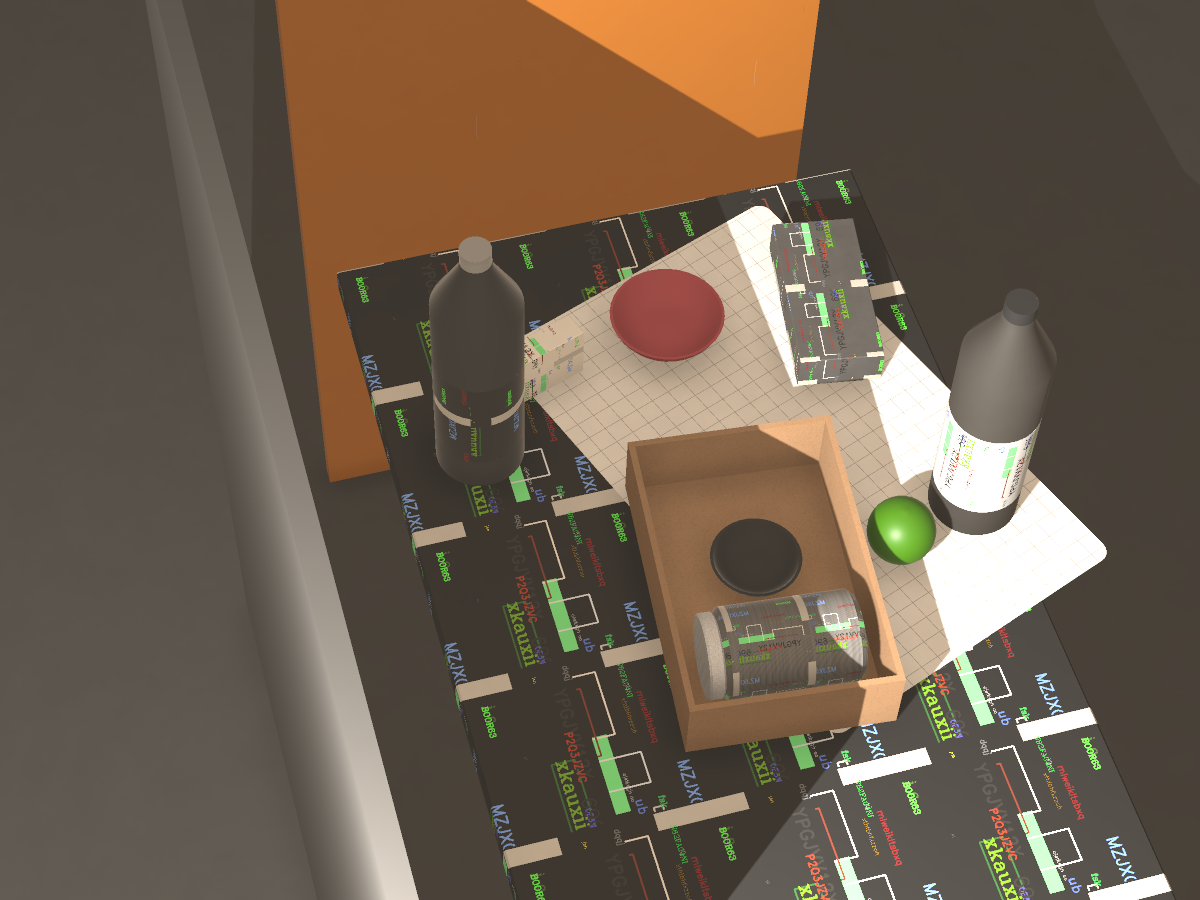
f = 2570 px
How far away does the jar located at (780, 645) sit from the point where this was shot? Report lengths in meters.
2.33 meters

what is distance between the jar located at (780, 645) and the box located at (552, 355)
Report lengths in meters.
0.41 meters

how far apart the ball located at (901, 530) and pixel (880, 635)
Report lengths in meters.
0.12 meters

I'd like the distance from the camera to the ball located at (901, 530). Report lengths in meters.
2.44 meters

What's the depth of the box located at (552, 355) in this frame? Report lengths in meters.
2.55 meters

